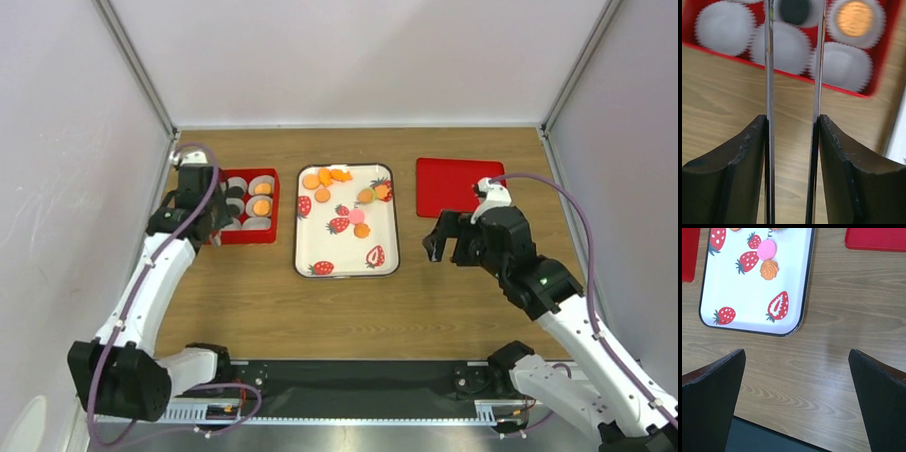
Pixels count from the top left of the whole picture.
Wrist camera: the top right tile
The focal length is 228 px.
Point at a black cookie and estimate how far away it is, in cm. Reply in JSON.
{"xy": [794, 8], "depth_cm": 30.8}
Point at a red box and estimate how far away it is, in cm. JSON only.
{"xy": [691, 10], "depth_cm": 27.6}
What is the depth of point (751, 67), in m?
0.325
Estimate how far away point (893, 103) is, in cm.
32.8
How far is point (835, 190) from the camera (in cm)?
8.8
